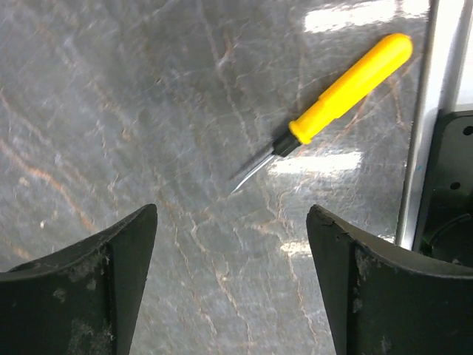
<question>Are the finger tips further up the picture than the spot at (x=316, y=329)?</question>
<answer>yes</answer>
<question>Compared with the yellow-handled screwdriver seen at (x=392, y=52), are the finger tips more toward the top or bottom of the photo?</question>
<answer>bottom</answer>
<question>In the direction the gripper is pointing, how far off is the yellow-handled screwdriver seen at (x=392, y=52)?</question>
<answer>about 76 millimeters</answer>
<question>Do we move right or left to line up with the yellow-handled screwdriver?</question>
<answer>right</answer>
